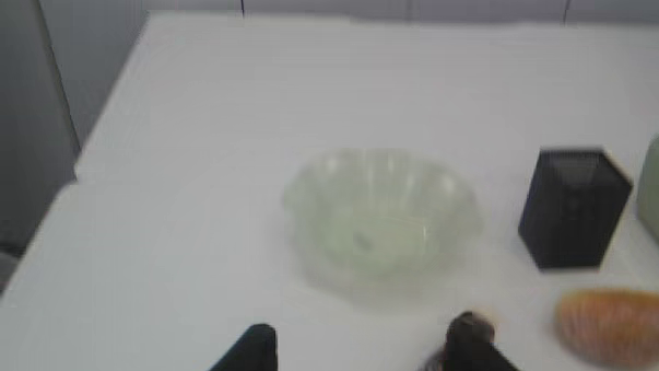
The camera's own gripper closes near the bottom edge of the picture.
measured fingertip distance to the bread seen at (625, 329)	435 mm
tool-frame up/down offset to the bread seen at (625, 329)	down 190 mm
